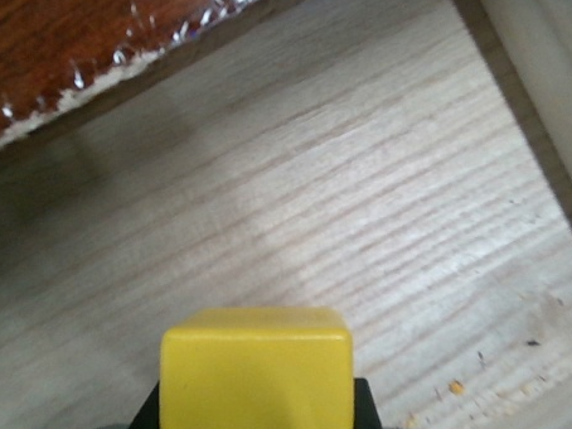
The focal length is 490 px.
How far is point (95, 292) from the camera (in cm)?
17.9
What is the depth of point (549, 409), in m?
0.185
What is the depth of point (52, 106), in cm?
9.4
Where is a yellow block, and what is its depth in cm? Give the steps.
Location: (258, 398)
Edge pixels: (161, 416), (353, 416)
Apparent span = 353 - 161 = 192 px
Real span: about 4.7 cm
Depth = focal length * real span / apparent span = 490 * 4.7 / 192 = 12.0 cm
